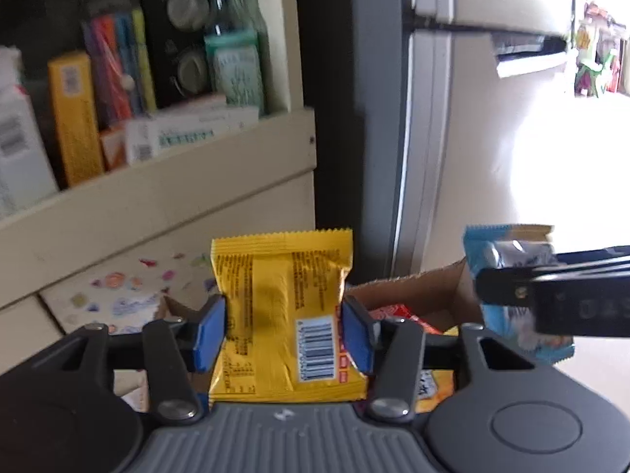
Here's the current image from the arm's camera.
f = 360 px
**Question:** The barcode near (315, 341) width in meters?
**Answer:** 0.015 m

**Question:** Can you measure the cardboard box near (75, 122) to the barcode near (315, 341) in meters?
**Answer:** 0.220 m

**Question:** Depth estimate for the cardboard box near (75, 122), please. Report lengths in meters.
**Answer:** 0.224 m

